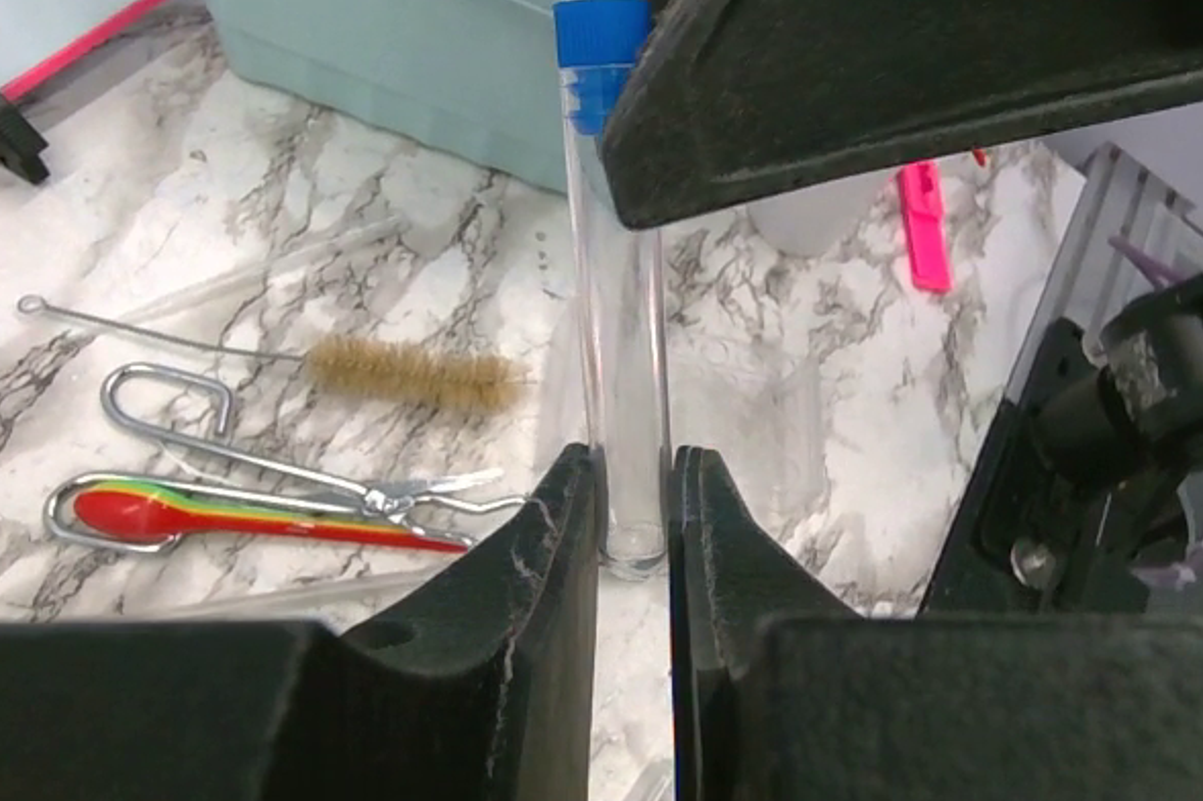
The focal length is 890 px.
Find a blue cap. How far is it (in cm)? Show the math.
Position in the image: (599, 23)
Edge pixels: (555, 35), (649, 28)
Span in the image = √((649 − 555)² + (35 − 28)²) = 94 px
Physical span ≈ 1.2 cm
Depth = focal length × physical span ÷ span in the image = 890 × 1.2 ÷ 94 = 11.4 cm
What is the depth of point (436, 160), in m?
0.467
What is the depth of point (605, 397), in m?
0.124
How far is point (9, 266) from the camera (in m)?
0.360
